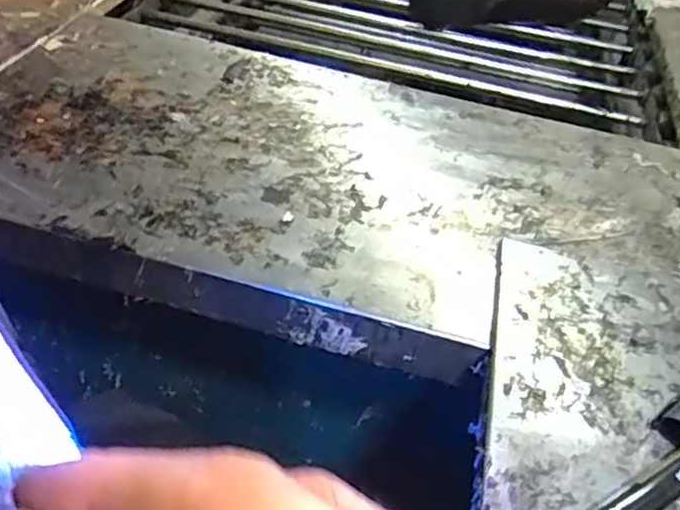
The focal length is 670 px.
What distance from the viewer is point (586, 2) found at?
0.920 m

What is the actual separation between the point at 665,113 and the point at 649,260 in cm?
31.1

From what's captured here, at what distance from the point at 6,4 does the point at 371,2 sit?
450 millimetres

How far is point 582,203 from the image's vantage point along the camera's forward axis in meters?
0.514

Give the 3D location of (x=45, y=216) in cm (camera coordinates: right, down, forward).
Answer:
(-18.9, -2.4, 42.0)

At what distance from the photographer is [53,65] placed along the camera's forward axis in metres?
0.571

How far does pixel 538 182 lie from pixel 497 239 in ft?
0.289

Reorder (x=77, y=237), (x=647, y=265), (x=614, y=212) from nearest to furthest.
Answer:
(x=77, y=237)
(x=647, y=265)
(x=614, y=212)

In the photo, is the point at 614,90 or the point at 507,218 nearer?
the point at 507,218

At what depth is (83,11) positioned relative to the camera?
65.9cm

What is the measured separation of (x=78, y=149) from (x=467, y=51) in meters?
0.516

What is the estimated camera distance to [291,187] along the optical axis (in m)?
0.479

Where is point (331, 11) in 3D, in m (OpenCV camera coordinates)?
(-0.012, -0.323, 0.894)

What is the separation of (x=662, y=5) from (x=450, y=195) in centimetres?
60.9

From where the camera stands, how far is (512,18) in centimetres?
88.8

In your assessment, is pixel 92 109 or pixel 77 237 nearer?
pixel 77 237

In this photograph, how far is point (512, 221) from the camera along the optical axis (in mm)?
483

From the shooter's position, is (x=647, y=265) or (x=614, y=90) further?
(x=614, y=90)

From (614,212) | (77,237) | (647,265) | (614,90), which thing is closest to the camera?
(77,237)

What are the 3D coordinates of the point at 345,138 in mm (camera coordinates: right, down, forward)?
(3, -94, 542)

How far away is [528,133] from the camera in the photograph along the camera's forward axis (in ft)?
1.905

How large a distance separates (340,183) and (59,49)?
304 mm

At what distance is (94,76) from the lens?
21.95 inches
